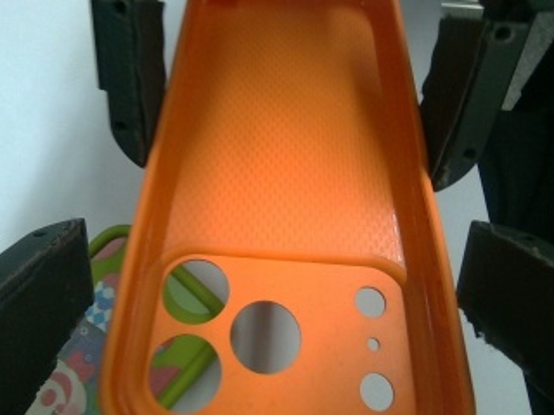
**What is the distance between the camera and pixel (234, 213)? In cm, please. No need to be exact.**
10 cm

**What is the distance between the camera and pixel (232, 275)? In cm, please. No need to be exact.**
10 cm

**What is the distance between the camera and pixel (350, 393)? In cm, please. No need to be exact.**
9 cm

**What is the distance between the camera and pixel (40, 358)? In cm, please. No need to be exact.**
6 cm

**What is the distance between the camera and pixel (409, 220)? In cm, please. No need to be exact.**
10 cm

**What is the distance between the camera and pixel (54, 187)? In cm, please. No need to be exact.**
19 cm

